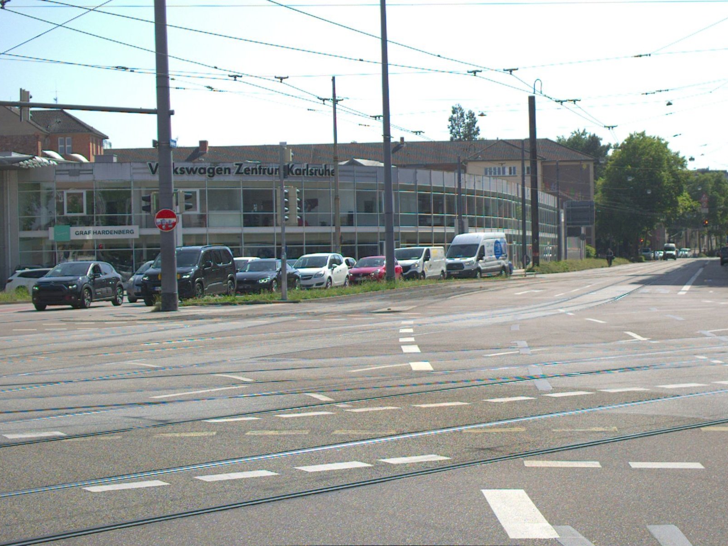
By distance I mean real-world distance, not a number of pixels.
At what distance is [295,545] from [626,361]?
12.6 m

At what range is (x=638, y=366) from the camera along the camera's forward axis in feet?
61.3

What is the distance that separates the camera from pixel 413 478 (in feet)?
32.5

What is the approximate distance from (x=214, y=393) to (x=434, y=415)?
3.49m

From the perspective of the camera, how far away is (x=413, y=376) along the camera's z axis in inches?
713

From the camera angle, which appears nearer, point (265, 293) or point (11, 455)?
point (11, 455)

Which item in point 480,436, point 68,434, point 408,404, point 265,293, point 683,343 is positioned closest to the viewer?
point 480,436

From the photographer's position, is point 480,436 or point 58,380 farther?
point 58,380

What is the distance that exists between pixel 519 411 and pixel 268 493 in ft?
16.4

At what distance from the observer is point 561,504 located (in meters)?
8.85

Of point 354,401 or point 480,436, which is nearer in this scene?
point 480,436

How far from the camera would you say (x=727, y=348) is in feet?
72.8

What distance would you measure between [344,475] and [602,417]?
380cm

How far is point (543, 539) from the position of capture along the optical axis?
7837mm

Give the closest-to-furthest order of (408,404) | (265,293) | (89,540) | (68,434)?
(89,540)
(68,434)
(408,404)
(265,293)

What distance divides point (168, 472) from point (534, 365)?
967cm

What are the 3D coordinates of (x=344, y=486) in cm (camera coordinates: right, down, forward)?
(-12, 131, 962)

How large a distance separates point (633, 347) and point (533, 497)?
45.2ft

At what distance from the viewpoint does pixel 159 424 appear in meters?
13.5

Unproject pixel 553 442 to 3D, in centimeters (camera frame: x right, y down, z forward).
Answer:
(140, 125, 1148)

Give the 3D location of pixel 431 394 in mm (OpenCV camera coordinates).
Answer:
(674, 1213, 15701)

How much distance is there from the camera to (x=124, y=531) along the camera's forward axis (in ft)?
26.8

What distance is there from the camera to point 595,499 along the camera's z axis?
9000mm
